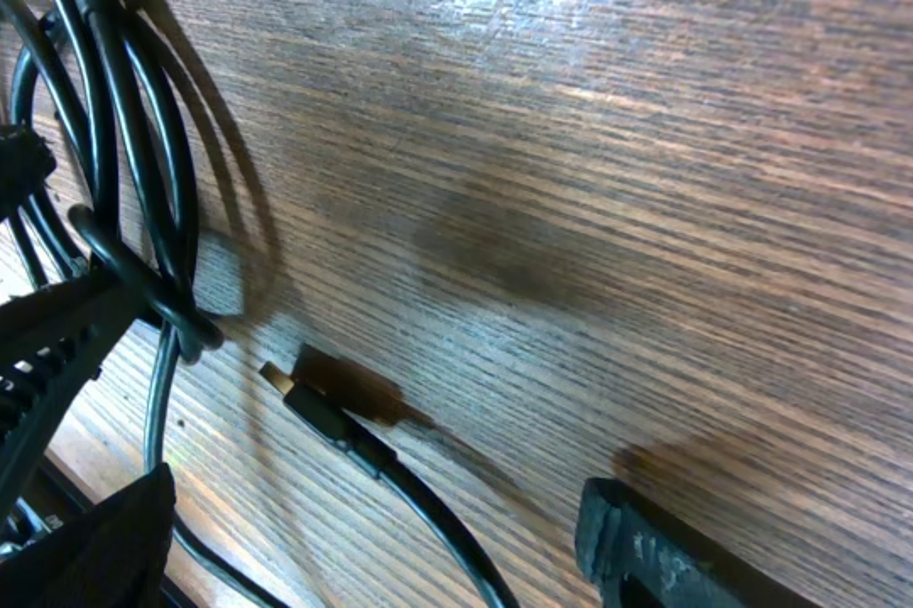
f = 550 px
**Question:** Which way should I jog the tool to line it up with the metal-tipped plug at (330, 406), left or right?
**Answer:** left

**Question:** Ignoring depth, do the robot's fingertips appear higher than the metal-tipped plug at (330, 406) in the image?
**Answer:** no

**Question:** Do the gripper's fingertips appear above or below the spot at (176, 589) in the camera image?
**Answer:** above

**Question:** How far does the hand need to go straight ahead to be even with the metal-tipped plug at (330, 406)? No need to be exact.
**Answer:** around 0.04 m

